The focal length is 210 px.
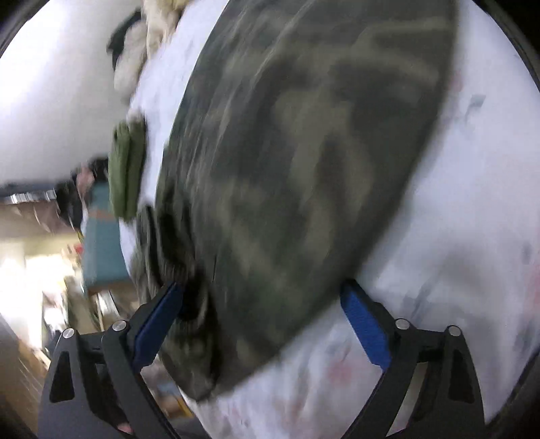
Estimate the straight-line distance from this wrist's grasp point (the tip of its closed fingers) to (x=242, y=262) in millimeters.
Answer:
22

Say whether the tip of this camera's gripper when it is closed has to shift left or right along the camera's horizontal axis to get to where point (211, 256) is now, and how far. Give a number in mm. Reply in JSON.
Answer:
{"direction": "left", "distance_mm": 45}

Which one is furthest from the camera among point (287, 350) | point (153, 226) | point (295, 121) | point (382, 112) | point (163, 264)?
point (153, 226)

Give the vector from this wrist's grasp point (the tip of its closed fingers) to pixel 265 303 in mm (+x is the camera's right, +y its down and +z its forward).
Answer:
(1, 15, 1)

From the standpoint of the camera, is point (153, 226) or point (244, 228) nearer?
point (244, 228)

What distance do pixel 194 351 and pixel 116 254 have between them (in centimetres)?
70.5

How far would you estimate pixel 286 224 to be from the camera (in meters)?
0.113

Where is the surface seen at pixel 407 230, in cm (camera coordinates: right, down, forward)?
(6.2, 0.2, 7.2)

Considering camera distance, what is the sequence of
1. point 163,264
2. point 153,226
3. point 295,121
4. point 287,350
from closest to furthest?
point 295,121 → point 287,350 → point 163,264 → point 153,226

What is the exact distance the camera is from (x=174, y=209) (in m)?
0.233

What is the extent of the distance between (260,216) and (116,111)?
169.4 cm

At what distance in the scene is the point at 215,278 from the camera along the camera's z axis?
0.173 m

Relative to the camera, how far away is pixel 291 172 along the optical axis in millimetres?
109

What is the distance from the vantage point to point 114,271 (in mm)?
595

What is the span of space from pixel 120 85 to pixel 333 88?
155.0cm

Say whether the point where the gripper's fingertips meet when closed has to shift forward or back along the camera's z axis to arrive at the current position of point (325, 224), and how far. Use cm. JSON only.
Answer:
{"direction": "back", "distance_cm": 3.4}

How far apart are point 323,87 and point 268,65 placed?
51 mm

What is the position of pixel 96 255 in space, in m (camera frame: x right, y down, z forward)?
(-0.637, 0.118, 0.608)

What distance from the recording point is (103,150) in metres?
1.209

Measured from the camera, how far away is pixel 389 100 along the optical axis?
0.066 metres

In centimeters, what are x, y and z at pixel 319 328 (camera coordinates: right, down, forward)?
(3.4, 6.0, 10.6)

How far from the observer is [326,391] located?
0.328ft

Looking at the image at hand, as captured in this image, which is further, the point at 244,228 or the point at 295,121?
the point at 244,228

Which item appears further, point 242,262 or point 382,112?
point 242,262

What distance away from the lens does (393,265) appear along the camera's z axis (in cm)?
7.8

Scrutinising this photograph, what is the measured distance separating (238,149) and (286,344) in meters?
0.139

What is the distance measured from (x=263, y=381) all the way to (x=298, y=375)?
46 mm
